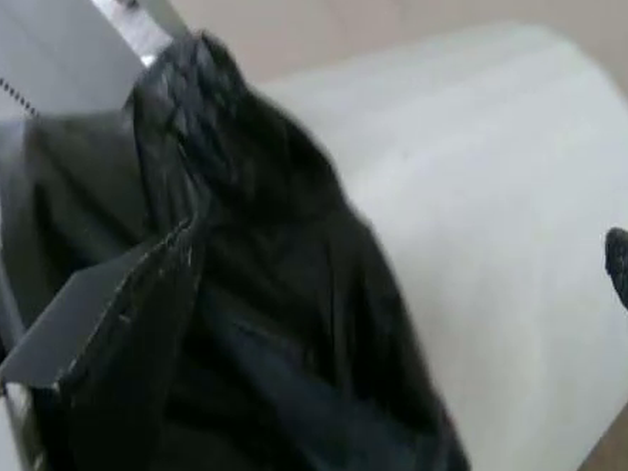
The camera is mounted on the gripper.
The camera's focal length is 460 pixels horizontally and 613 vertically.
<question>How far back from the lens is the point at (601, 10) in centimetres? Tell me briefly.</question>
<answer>It's roughly 47 cm from the lens.</answer>
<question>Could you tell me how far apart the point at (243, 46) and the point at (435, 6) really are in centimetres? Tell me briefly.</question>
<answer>I get 39 cm.</answer>
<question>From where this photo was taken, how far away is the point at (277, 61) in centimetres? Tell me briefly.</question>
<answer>Approximately 82 cm.</answer>
